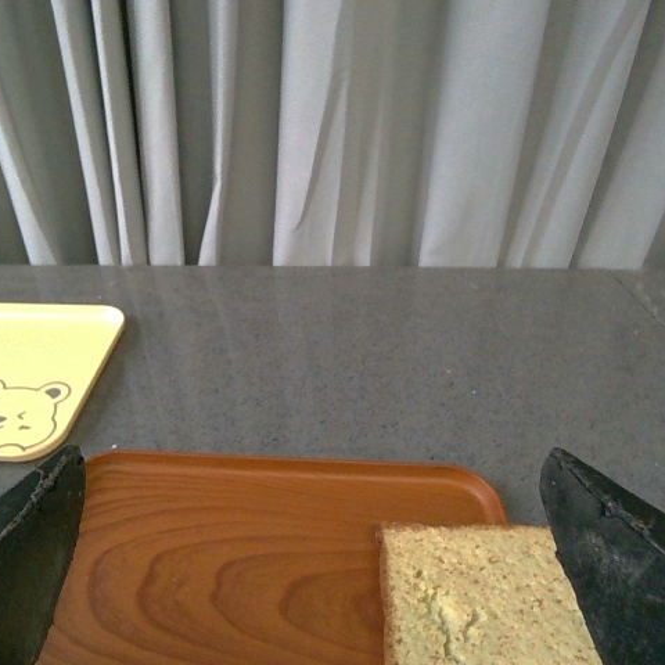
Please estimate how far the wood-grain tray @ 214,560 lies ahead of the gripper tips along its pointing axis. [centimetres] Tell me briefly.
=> Along the tool axis, the wood-grain tray @ 214,560 sits beyond the tool tip by 15.6 centimetres.
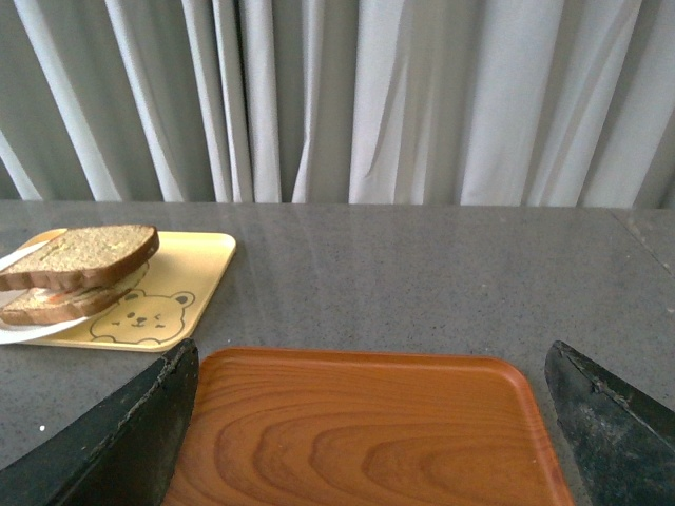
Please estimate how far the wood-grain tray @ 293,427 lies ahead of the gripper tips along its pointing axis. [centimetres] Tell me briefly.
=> Along the tool axis, the wood-grain tray @ 293,427 sits beyond the tool tip by 15.6 centimetres.
